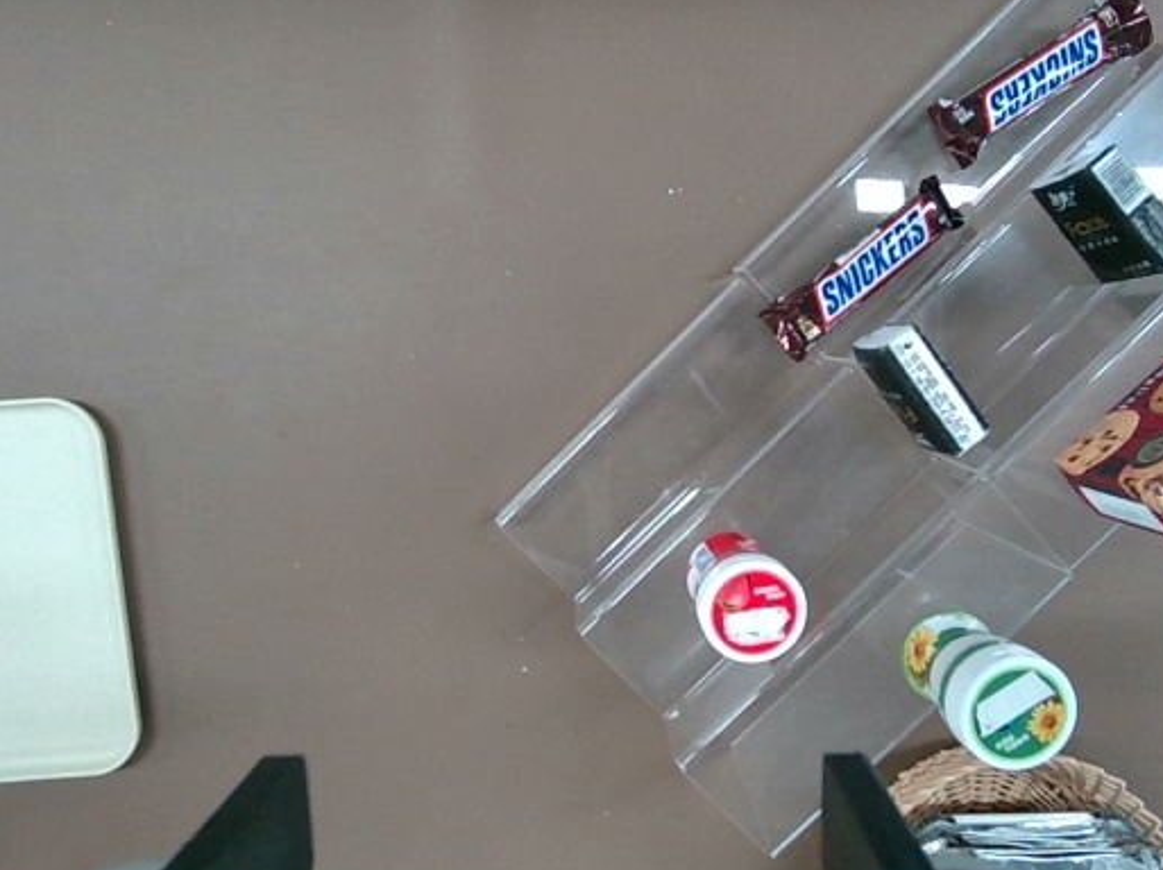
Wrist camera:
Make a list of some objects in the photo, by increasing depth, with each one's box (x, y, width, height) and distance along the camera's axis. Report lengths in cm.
- white green-labeled container: [902, 612, 175, 158], 38.8 cm
- white red-labeled container: [687, 532, 120, 132], 40.1 cm
- chocolate candy bar: [855, 326, 133, 129], 45.0 cm
- chocolate candy bar: [759, 177, 204, 183], 51.0 cm

